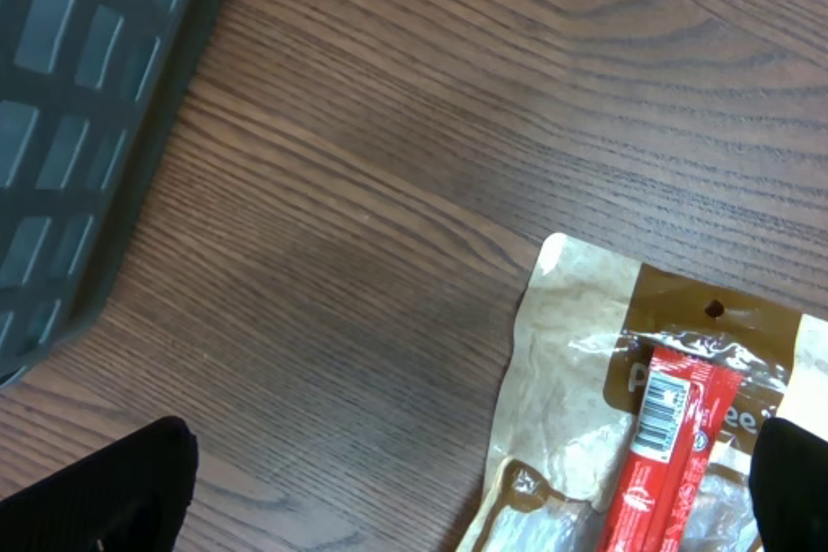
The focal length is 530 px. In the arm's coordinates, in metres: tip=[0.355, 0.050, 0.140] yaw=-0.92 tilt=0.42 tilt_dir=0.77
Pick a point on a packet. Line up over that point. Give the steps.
Packet: at (610, 308)
Spot straight below the gripper: (479, 323)
Gap right in the image: about 0.058 m
Gap up in the image: about 0.009 m
Image right, in the arm's axes = (cos(yaw), sin(yaw)) = (cos(-0.92), sin(-0.92)) = (0.606, -0.796)
Image up, in the arm's axes = (-sin(yaw), cos(yaw)) = (0.796, 0.606)
Move = gap right * image right + gap up * image up = 0.058 * (0.606, -0.796) + 0.009 * (0.796, 0.606) = (0.042, -0.041) m
Goal = tip + move = (0.355, 0.050) + (0.042, -0.041) = (0.397, 0.009) m
Length of the move = sqrt(0.042^2 + (-0.041)^2) = 0.059 m
Lined up already (within 0.02 m)? 0.059 >= 0.02, so no
